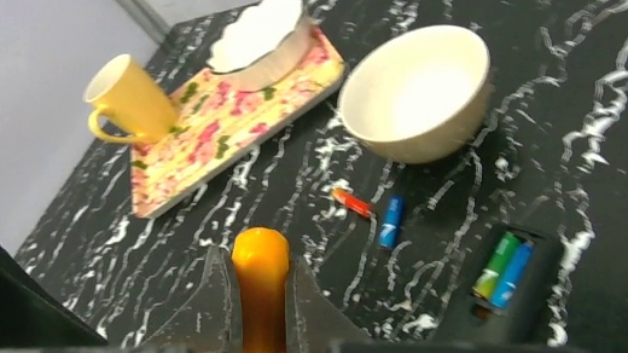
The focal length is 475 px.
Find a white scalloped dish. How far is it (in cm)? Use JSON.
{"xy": [263, 30], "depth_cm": 59.3}
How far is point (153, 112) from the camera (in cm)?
62.3
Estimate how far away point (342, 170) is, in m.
0.433
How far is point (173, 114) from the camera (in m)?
0.648
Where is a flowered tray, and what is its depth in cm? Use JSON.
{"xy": [236, 123], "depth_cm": 56.4}
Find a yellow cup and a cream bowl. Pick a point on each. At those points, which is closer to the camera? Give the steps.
Yellow cup: pixel (125, 99), depth: about 59.0 cm
Cream bowl: pixel (417, 93), depth: about 38.0 cm
Depths: 38.0 < 59.0
Answer: cream bowl
